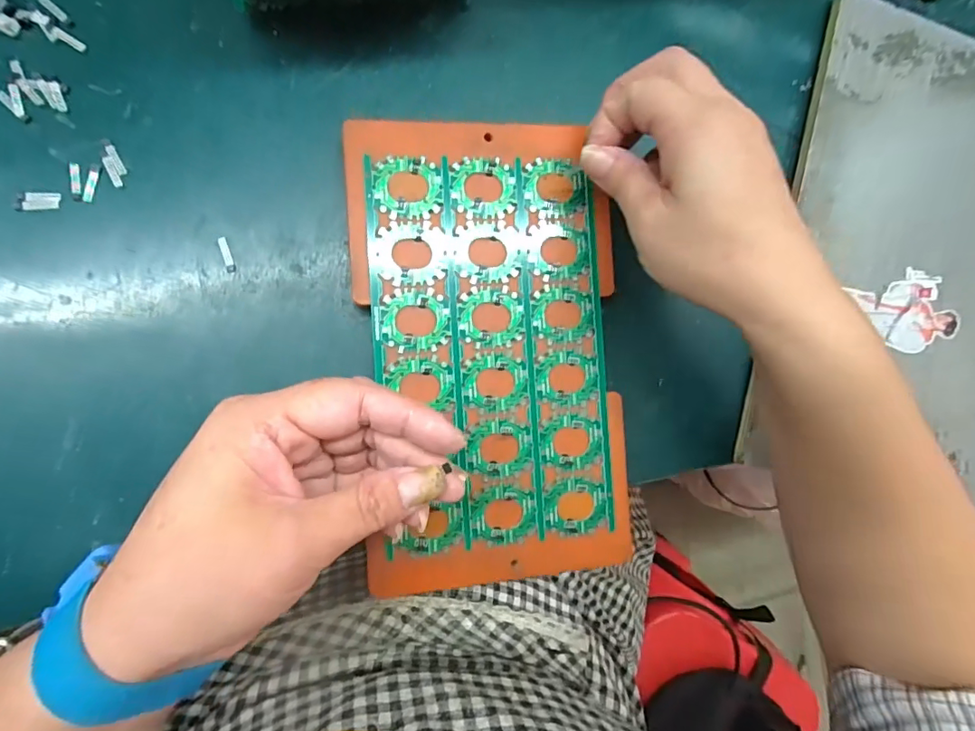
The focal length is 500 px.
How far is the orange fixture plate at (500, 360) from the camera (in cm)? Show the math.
Endpoints: (476, 122), (500, 582)
Physical size ≈ 23.9 cm
Apparent size = √((500 − 476)² + (582 − 122)²) = 461 px
Distance = focal length × physical size ÷ apparent size = 500 × 23.9 ÷ 461 = 25.9 cm
